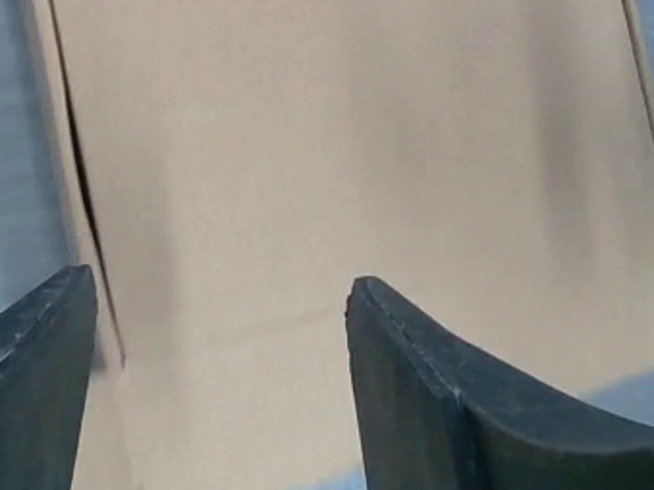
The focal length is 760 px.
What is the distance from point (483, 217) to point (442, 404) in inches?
9.07

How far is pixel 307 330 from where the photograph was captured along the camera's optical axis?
10.96 inches

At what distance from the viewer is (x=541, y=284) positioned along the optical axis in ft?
1.05

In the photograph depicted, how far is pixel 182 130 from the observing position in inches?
10.24

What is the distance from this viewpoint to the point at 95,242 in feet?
0.82

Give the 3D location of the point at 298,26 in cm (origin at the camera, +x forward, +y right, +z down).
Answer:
(27.9, -1.1, -8.2)

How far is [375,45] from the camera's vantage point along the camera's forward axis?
0.29m

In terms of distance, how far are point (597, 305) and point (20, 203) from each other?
243 millimetres

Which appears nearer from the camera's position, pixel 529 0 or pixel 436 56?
pixel 436 56

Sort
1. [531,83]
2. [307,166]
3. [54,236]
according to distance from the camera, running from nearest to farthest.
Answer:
[307,166] → [54,236] → [531,83]

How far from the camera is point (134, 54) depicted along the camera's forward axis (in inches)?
9.99

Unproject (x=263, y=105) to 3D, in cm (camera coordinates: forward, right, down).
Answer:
(27.3, -2.4, -5.1)

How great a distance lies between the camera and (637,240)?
0.34m

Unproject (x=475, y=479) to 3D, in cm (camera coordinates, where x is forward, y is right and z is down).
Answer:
(7.7, 1.4, 2.3)

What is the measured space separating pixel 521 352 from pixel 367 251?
7.8cm

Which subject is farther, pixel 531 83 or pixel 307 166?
pixel 531 83

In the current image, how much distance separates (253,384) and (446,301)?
3.29 inches

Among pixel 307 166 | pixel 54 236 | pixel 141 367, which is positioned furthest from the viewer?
pixel 54 236

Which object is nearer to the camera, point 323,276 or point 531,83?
point 323,276

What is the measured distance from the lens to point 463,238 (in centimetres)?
30.7

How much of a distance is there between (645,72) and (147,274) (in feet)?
0.79

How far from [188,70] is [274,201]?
56 mm

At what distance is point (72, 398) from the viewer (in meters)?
0.13
